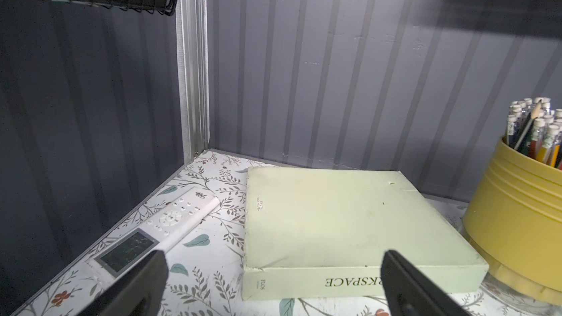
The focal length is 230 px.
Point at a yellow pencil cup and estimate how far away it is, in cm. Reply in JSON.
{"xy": [529, 219], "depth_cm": 22.1}
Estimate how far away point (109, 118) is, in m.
0.32
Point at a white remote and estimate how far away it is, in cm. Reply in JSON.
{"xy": [162, 230], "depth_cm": 27.9}
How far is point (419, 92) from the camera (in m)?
0.41
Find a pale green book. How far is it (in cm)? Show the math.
Location: (325, 219)
Endpoints: (245, 233), (455, 229)
Apparent size = sqrt((455 - 245)^2 + (233 - 229)^2) = 210 px
Actual size ≈ 26.7 cm
Distance = focal length * actual size / apparent size = 230 * 26.7 / 210 = 29.2 cm
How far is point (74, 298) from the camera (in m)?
0.22
